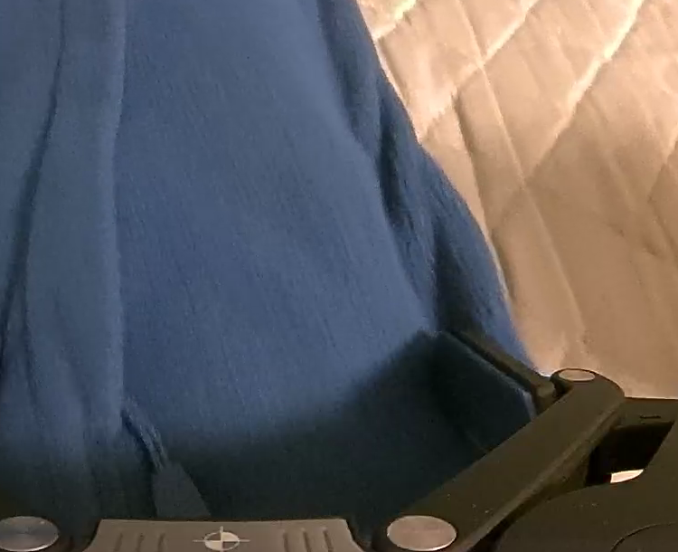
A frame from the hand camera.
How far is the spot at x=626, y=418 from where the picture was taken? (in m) 0.095
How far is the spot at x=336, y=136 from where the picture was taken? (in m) 0.171
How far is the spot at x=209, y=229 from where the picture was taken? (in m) 0.151
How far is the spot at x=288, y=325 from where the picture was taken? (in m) 0.139
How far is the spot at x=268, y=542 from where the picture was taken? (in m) 0.066
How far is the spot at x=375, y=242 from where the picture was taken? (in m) 0.153
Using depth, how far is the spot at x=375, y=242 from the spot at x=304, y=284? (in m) 0.020
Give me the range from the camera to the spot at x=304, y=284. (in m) 0.144
